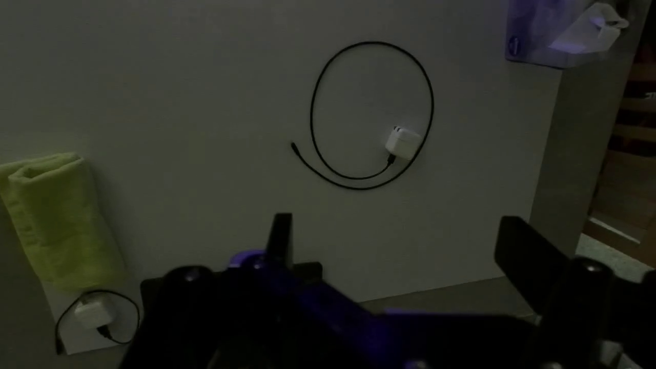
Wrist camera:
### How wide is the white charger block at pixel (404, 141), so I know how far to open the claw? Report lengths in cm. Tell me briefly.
5.2cm wide.

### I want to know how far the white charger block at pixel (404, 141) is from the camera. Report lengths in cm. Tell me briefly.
I'd say 62.9cm.

